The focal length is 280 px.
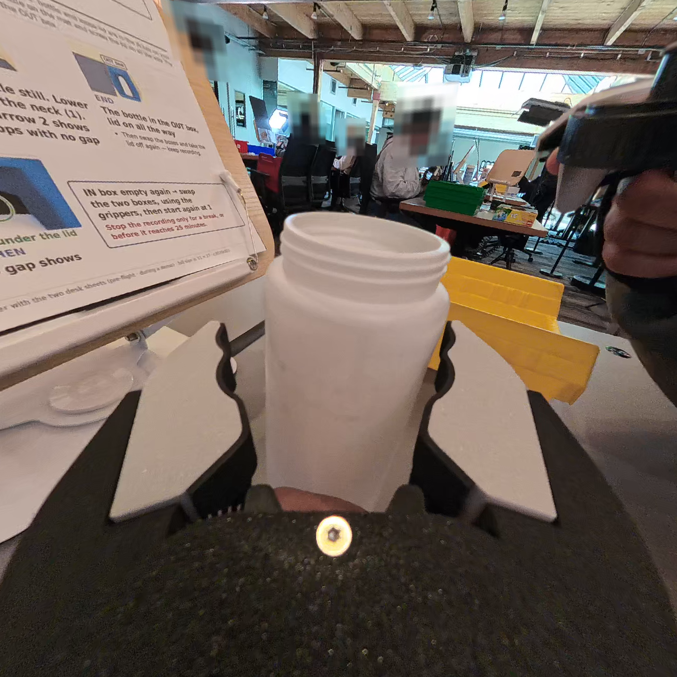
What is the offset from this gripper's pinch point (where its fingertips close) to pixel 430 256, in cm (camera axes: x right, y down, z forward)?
(3.0, -1.6, -5.4)

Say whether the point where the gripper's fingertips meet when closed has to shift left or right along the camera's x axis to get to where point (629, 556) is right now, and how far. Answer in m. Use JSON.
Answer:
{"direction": "right", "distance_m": 0.052}

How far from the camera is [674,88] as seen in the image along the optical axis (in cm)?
10.2

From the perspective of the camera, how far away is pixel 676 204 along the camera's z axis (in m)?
0.16

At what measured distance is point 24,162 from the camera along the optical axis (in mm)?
148

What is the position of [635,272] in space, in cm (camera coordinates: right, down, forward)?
(19.7, -4.4, 18.8)

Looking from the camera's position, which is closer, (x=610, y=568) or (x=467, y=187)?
(x=610, y=568)

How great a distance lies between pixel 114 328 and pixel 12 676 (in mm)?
151

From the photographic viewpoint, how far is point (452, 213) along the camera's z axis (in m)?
1.50

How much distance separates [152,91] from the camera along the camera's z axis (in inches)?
8.54

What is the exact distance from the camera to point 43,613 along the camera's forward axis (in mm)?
44

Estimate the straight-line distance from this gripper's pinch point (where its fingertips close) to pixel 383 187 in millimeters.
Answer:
2070

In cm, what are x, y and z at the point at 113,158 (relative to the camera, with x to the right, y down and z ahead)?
(-14.7, -11.8, 18.5)

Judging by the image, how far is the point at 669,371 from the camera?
244 millimetres

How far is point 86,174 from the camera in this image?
0.17 m

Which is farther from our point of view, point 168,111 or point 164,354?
point 164,354

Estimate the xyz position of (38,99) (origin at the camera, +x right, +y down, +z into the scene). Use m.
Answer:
(-0.166, -0.133, 0.158)

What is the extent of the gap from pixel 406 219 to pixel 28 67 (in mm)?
1995

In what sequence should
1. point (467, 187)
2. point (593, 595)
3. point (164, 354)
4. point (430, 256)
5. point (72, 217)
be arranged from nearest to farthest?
point (593, 595) < point (430, 256) < point (72, 217) < point (164, 354) < point (467, 187)

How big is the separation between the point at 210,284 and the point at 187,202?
0.07 m

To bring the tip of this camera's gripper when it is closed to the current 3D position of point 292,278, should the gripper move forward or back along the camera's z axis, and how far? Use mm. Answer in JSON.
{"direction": "back", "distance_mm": 45}

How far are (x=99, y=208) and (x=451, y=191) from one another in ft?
5.45

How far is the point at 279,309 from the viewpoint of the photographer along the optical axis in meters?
0.10

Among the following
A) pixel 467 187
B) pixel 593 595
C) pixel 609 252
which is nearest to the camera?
pixel 593 595

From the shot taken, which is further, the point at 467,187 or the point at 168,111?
the point at 467,187

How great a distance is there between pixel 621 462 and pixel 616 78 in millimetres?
7785

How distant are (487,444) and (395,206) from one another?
211.4 centimetres
